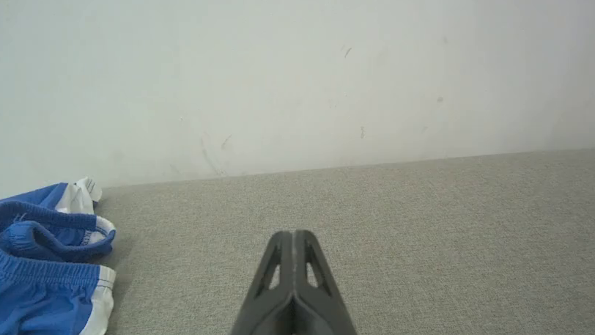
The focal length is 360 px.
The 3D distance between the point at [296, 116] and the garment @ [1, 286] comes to 43 cm.
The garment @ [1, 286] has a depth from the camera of 24 cm.
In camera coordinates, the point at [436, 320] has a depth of 25 cm.
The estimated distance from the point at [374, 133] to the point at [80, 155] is 48 cm.
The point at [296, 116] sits 59 cm from the camera.
